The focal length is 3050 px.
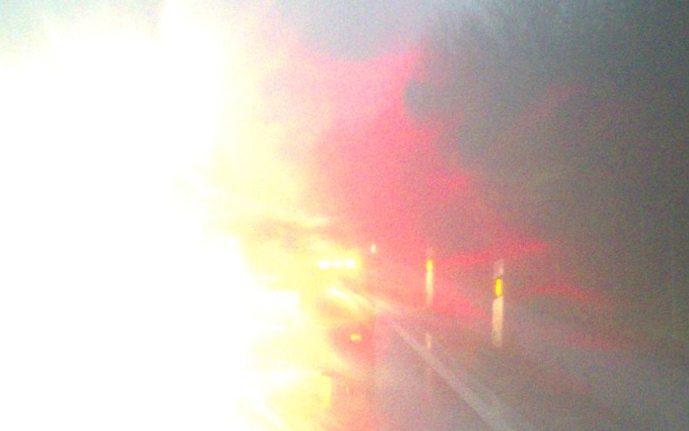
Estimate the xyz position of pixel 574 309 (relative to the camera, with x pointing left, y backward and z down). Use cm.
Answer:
(-277, -3677, 112)

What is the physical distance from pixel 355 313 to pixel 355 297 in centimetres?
13

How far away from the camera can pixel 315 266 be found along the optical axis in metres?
23.8

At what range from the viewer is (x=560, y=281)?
36.7 meters

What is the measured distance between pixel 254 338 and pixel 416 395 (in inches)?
53.1

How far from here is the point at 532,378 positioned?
120ft

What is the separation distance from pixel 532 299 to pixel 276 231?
13.1 m

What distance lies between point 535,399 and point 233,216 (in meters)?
13.7

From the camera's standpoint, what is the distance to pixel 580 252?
120 ft

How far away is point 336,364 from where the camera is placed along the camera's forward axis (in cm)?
2386

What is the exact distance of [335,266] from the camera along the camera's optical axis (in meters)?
23.8

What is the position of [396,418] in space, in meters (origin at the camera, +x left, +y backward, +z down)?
(-0.41, -23.77, 1.57)

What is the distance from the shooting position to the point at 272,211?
23.8 m

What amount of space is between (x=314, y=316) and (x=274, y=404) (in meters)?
0.76

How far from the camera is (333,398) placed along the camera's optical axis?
23884mm

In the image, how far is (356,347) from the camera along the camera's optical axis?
2380 cm

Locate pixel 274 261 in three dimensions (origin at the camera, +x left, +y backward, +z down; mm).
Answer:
(545, -23796, 358)
